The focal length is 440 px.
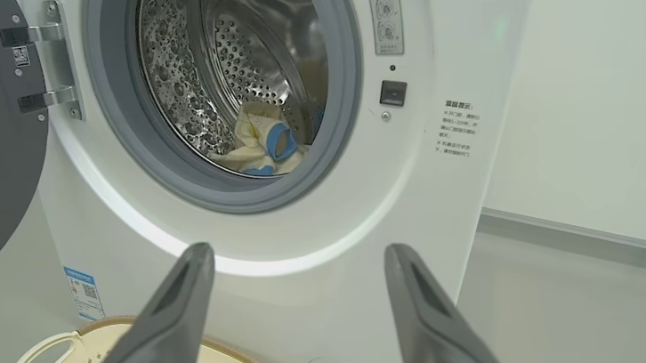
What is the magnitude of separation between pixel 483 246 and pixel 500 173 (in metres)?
0.180

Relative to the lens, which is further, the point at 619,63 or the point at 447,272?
the point at 619,63

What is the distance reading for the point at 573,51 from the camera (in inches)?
35.91

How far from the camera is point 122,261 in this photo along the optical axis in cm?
57.8

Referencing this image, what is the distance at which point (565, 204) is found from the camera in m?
1.005

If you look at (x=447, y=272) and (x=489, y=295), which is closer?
(x=447, y=272)

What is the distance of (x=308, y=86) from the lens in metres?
0.783

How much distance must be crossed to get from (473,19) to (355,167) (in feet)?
0.525

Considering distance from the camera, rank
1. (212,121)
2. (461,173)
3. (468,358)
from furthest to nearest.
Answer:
1. (212,121)
2. (461,173)
3. (468,358)

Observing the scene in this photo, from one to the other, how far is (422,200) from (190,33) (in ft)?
2.002

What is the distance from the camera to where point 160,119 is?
589 mm

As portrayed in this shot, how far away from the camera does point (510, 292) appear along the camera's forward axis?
90.9 cm

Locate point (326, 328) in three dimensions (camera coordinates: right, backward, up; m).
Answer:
(0.004, -0.506, -0.176)

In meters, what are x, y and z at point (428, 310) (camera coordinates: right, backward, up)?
(0.022, -0.089, -0.027)

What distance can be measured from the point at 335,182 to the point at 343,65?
0.114m

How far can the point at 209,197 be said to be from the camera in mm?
509

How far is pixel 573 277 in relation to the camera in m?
0.974

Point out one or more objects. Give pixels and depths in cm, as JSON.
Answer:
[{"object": "washing machine", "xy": [424, 4], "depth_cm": 36.8}]
